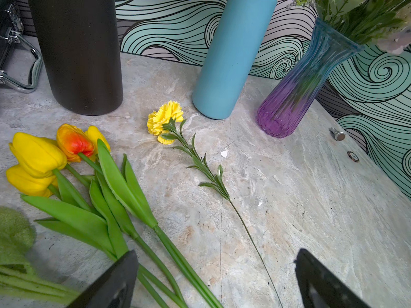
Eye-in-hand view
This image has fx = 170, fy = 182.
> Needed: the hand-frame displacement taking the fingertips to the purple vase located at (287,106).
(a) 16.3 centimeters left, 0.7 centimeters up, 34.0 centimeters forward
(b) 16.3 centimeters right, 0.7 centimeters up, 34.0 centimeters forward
b
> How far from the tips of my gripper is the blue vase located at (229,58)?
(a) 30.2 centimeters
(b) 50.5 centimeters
a
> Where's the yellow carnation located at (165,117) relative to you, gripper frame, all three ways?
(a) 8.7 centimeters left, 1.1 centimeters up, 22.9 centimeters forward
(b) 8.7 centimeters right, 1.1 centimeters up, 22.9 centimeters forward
a
